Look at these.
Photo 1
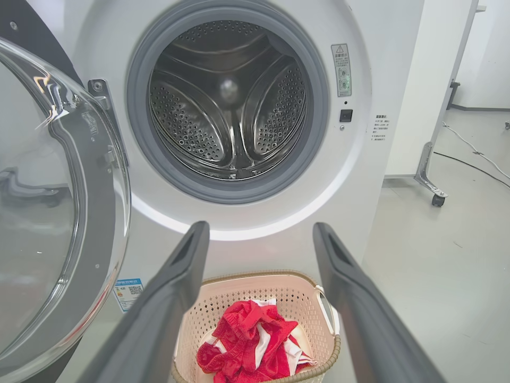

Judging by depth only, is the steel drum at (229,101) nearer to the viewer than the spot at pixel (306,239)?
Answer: no
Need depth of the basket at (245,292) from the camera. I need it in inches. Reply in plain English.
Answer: The camera is separated from the basket at (245,292) by 21.7 in.
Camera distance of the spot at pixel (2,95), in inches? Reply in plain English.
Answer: Relative to the camera, the spot at pixel (2,95) sits at a depth of 8.8 in.
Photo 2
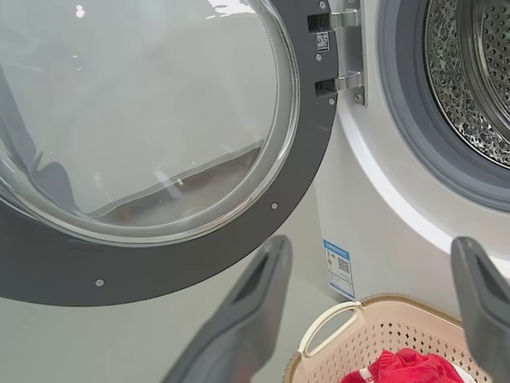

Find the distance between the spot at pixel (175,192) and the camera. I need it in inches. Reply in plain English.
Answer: The picture puts the spot at pixel (175,192) at a depth of 17.1 in.
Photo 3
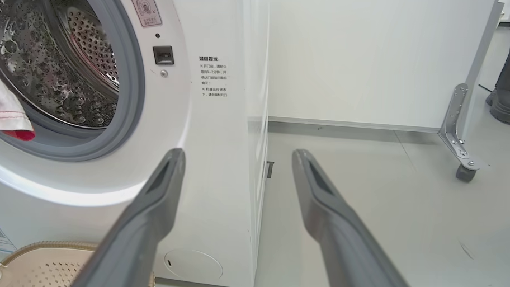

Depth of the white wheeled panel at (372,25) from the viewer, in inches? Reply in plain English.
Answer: Along the camera's viewing axis, the white wheeled panel at (372,25) is 30.7 in out.
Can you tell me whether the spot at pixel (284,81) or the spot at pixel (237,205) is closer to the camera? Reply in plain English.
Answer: Between the spot at pixel (284,81) and the spot at pixel (237,205), the lens is nearest to the spot at pixel (237,205).
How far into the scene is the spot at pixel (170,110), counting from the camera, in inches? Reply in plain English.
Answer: The spot at pixel (170,110) sits 13.1 in from the camera.
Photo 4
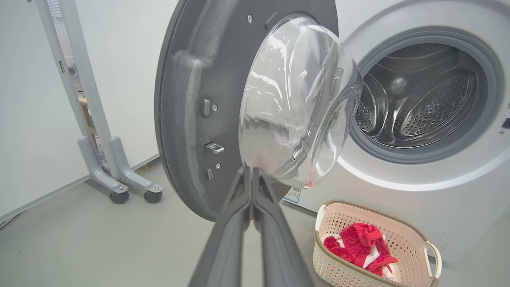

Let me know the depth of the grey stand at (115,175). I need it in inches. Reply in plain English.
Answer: The picture puts the grey stand at (115,175) at a depth of 30.6 in.
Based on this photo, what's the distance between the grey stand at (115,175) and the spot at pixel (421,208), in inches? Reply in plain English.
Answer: The distance separating the grey stand at (115,175) and the spot at pixel (421,208) is roughly 41.8 in.
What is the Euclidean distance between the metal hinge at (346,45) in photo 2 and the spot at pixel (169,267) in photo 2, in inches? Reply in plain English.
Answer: As the crow flies, the metal hinge at (346,45) in photo 2 to the spot at pixel (169,267) in photo 2 is 12.8 in.
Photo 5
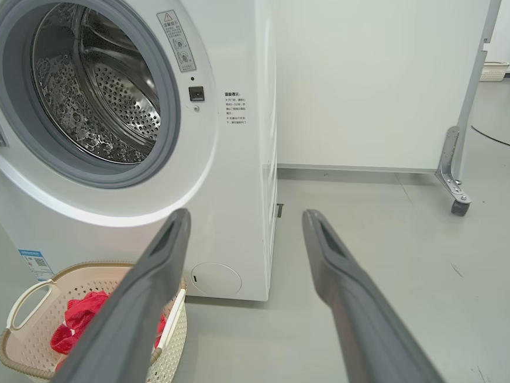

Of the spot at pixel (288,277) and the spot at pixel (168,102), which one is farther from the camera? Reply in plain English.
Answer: Of the spot at pixel (168,102) and the spot at pixel (288,277), the camera is farther from the spot at pixel (288,277).
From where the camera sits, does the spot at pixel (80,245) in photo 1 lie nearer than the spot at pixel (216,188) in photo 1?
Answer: yes
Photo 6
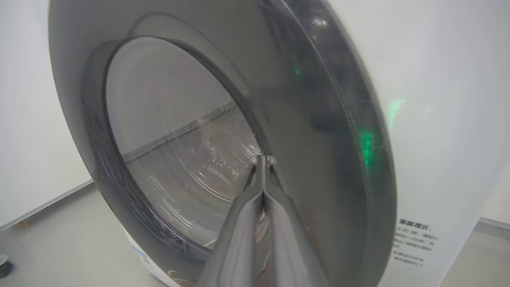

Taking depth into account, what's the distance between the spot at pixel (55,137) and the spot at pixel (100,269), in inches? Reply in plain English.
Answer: Taking depth into account, the spot at pixel (55,137) and the spot at pixel (100,269) are 21.8 in apart.
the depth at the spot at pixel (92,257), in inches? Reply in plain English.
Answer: The estimated depth of the spot at pixel (92,257) from the camera is 24.7 in.
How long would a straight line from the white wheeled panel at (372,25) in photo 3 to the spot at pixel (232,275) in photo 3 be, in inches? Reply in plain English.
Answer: The actual distance between the white wheeled panel at (372,25) in photo 3 and the spot at pixel (232,275) in photo 3 is close to 28.4 in.
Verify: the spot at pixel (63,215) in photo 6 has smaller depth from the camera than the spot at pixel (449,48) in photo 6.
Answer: no
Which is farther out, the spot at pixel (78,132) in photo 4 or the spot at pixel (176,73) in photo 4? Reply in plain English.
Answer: Between the spot at pixel (78,132) in photo 4 and the spot at pixel (176,73) in photo 4, the object deeper in the scene is the spot at pixel (78,132) in photo 4.
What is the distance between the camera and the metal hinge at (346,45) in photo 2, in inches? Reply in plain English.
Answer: The camera depth at the metal hinge at (346,45) in photo 2 is 19.7 in.
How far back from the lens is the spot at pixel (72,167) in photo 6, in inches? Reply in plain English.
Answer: Looking through the camera, the spot at pixel (72,167) in photo 6 is about 32.8 in away.
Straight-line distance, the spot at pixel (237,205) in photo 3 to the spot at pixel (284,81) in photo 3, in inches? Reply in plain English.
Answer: The actual distance between the spot at pixel (237,205) in photo 3 and the spot at pixel (284,81) in photo 3 is close to 23.7 in.
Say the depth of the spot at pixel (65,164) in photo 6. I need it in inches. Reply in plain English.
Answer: The spot at pixel (65,164) in photo 6 appears at a camera distance of 31.8 in.
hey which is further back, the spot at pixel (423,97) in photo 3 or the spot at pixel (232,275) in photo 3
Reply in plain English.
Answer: Of the spot at pixel (423,97) in photo 3 and the spot at pixel (232,275) in photo 3, the more remote from the camera is the spot at pixel (423,97) in photo 3.
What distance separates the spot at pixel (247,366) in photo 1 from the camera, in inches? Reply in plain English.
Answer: The camera sees the spot at pixel (247,366) in photo 1 at a depth of 16.4 in.
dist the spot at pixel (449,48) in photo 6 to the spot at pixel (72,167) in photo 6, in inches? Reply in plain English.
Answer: Between the spot at pixel (449,48) in photo 6 and the spot at pixel (72,167) in photo 6, the distance is 45.6 in.
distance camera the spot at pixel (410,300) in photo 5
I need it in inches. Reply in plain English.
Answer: The camera is separated from the spot at pixel (410,300) in photo 5 by 25.2 in.
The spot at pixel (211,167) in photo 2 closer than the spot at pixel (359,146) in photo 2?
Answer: yes
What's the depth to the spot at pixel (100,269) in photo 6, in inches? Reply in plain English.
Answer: Measured from the camera, the spot at pixel (100,269) in photo 6 is 23.2 in away.
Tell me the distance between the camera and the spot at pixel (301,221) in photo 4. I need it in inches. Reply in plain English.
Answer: By my estimate, the spot at pixel (301,221) in photo 4 is 27.8 in from the camera.
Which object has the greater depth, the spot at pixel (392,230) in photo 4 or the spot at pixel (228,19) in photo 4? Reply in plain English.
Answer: Comparing the spot at pixel (392,230) in photo 4 with the spot at pixel (228,19) in photo 4, the object at greater depth is the spot at pixel (392,230) in photo 4.
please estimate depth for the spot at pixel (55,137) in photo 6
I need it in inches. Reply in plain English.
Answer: The spot at pixel (55,137) in photo 6 sits 29.7 in from the camera.
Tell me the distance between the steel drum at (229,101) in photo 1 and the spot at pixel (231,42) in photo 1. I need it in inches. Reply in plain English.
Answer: The distance separating the steel drum at (229,101) in photo 1 and the spot at pixel (231,42) in photo 1 is roughly 5.9 in.
